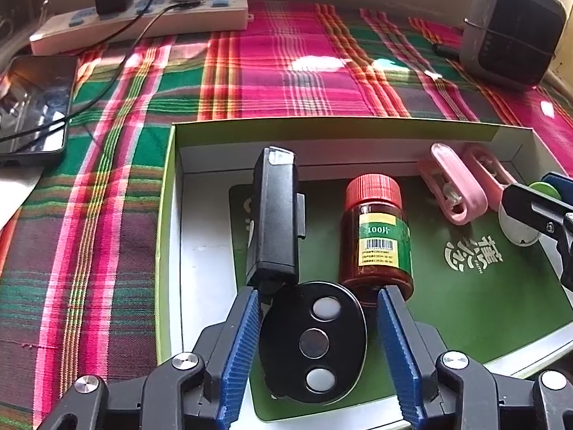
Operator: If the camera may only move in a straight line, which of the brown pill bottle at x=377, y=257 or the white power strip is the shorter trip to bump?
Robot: the brown pill bottle
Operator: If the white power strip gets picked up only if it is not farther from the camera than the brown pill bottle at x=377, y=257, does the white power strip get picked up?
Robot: no
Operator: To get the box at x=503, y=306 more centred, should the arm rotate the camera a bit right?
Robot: yes
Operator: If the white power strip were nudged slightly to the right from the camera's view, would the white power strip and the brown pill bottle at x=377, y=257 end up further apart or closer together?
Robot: closer together
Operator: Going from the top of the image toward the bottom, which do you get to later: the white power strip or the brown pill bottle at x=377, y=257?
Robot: the brown pill bottle
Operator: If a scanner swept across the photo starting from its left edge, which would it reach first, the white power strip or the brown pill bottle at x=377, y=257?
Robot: the white power strip
